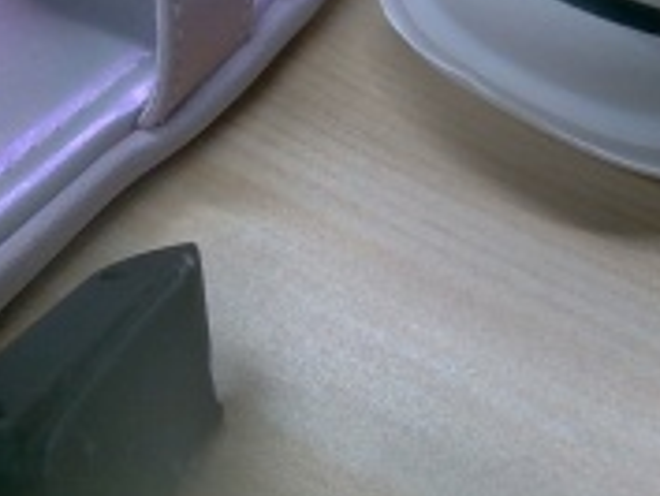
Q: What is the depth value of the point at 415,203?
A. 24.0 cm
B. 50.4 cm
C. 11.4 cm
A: C
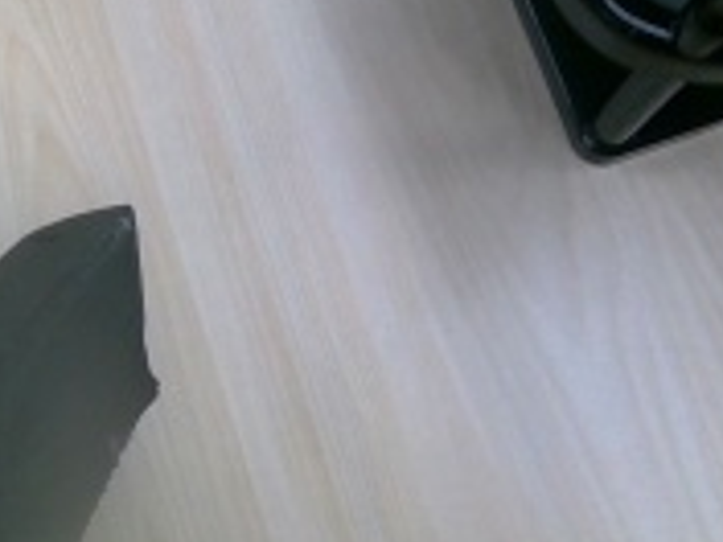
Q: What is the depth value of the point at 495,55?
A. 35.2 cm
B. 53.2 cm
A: A
